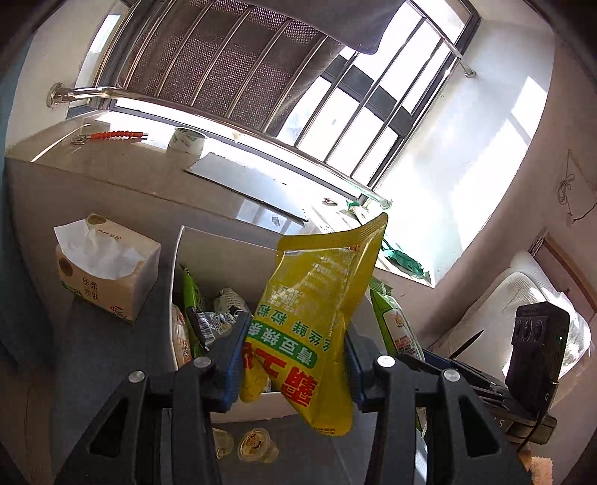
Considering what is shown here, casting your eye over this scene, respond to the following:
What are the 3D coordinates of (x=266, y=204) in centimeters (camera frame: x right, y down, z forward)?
(-5.6, -10.9, 45.4)

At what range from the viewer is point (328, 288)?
0.106m

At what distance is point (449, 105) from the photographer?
67.2 centimetres

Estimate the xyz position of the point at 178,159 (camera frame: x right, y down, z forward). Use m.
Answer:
(-0.251, -0.214, 0.420)

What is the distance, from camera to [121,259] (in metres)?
0.210

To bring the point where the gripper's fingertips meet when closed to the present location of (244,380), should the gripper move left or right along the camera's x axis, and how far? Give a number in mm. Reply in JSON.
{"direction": "left", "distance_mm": 21}

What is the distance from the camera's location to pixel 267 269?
0.341 meters

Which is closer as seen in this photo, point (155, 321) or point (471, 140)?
point (155, 321)

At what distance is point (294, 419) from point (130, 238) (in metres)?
0.323

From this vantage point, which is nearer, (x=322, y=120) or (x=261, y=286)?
(x=261, y=286)

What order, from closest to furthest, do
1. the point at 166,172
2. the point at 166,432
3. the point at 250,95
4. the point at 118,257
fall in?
the point at 166,432 < the point at 118,257 < the point at 166,172 < the point at 250,95

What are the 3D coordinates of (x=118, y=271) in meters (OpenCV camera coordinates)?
(-0.189, 0.014, 0.194)

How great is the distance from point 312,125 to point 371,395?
793 millimetres

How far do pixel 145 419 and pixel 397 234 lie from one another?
3.143 ft

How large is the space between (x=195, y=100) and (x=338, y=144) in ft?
1.671

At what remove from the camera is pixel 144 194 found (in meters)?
0.272

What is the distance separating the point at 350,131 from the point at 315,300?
808 millimetres

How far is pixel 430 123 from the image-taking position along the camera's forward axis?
0.770 meters

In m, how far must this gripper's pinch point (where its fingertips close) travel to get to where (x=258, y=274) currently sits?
0.217

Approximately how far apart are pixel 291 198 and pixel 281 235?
0.660 feet

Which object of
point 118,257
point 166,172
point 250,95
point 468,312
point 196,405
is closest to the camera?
point 196,405

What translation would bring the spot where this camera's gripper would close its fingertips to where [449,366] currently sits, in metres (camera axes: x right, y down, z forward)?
(0.153, 0.071, 0.038)

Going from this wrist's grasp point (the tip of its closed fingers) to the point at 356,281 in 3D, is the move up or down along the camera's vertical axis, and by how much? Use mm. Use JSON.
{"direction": "up", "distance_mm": 24}

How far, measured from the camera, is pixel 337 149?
758 millimetres

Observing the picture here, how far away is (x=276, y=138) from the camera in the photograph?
2.236 ft

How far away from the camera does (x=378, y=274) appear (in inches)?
20.85

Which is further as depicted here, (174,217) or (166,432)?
(174,217)
